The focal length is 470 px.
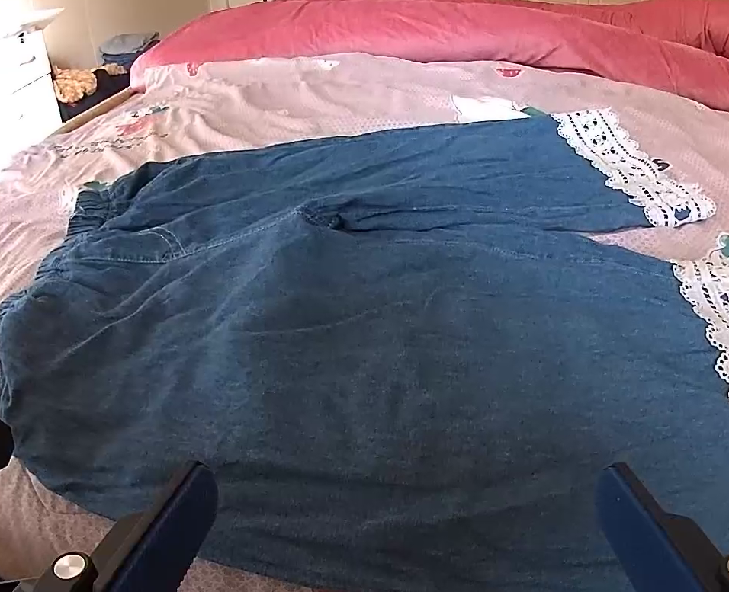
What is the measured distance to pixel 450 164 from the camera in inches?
14.50

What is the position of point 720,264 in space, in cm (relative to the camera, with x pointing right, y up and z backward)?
(23.0, 2.6, -24.0)

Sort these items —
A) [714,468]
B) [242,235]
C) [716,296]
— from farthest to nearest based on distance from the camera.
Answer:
[242,235]
[716,296]
[714,468]

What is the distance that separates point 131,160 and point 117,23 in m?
2.40

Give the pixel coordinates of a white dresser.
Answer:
(23, 64)

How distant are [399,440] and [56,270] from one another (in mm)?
276

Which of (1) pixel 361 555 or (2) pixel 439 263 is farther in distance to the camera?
(2) pixel 439 263

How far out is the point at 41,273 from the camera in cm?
29.5

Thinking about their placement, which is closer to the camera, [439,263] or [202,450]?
[202,450]

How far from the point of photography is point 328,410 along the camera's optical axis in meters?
0.19

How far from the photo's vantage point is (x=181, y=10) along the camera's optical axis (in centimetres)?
263.6

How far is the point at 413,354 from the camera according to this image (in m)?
0.21

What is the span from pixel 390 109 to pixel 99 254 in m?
0.37

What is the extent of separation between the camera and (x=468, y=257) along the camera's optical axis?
261mm

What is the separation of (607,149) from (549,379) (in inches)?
12.74

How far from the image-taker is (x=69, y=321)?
24.5cm

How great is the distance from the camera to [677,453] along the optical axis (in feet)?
0.48

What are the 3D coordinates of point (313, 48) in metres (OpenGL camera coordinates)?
(-0.101, 0.453, -0.767)
